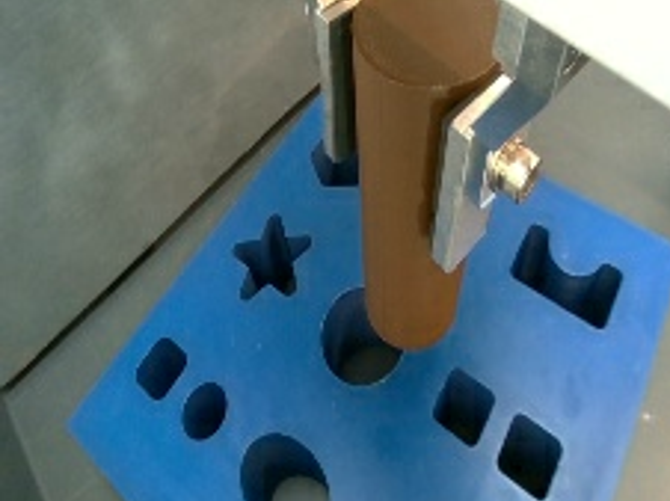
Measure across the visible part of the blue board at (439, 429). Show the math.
Physical size ≈ 23.7 cm
Edges: (143, 327), (611, 488)
Apparent size = √((611 - 143)² + (488 - 327)²) = 495 px
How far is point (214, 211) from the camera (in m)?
0.352
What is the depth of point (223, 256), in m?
0.268
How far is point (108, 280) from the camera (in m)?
0.327
